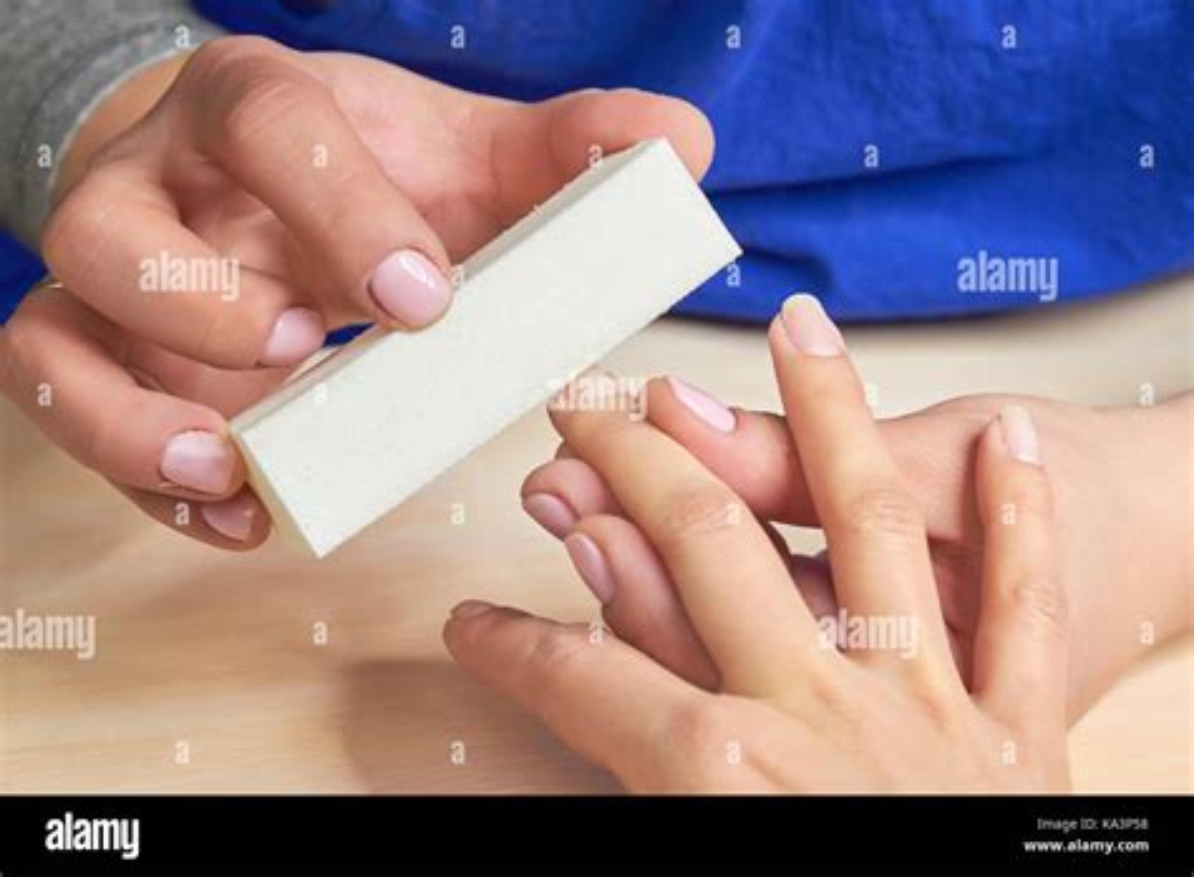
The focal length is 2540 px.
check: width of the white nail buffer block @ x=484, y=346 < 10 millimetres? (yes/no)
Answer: No.
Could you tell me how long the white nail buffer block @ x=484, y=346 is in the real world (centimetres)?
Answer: It's about 9.2 centimetres long.
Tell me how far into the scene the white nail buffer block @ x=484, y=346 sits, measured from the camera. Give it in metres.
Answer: Estimated at 0.441 metres.
